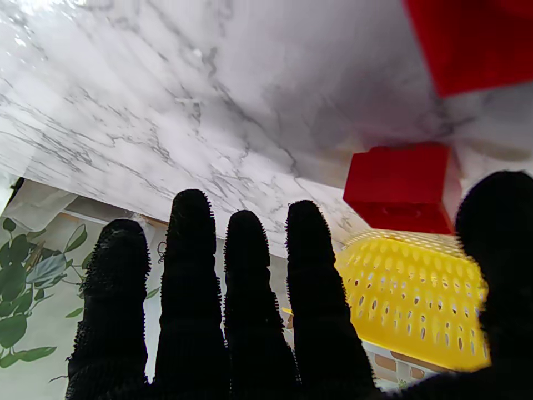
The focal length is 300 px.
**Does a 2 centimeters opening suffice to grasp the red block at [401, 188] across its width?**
No.

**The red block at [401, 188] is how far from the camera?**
10 centimeters, roughly.

